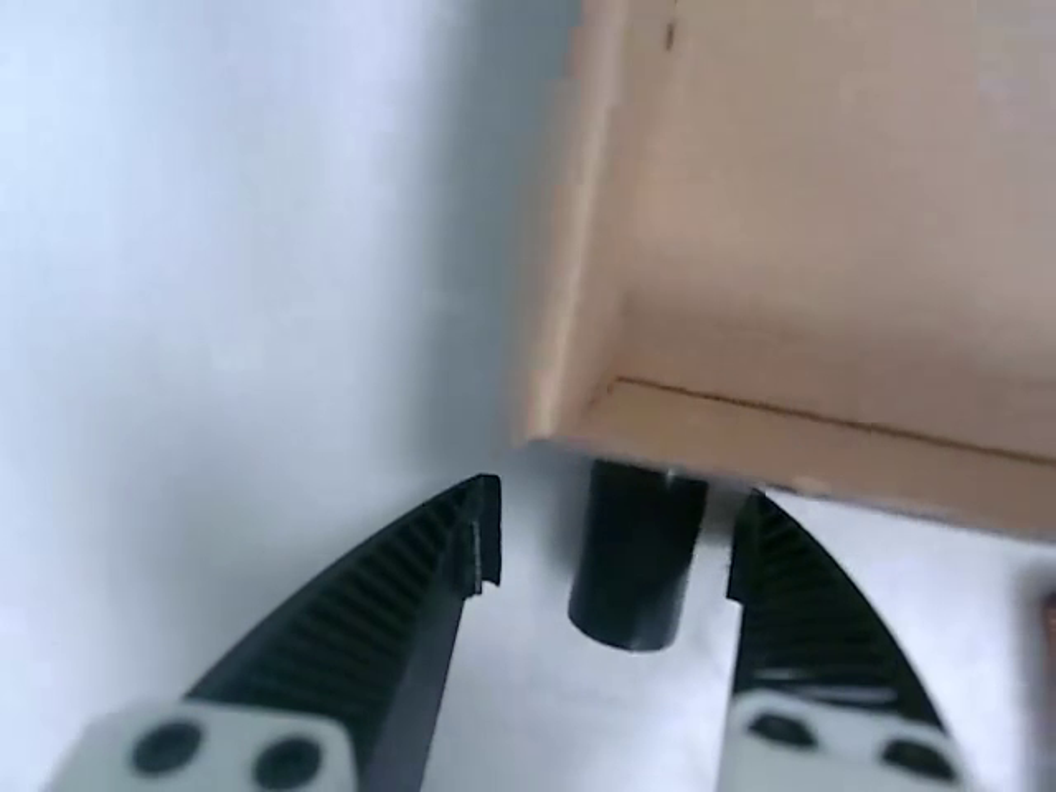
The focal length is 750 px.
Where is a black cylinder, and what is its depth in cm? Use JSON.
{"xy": [636, 563], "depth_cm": 11.2}
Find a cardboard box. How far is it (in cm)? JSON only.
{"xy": [807, 215], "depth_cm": 11.3}
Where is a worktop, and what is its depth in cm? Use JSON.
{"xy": [216, 249], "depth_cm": 13.4}
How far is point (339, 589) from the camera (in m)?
0.102
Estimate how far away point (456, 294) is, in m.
0.126
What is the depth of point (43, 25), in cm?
13.3
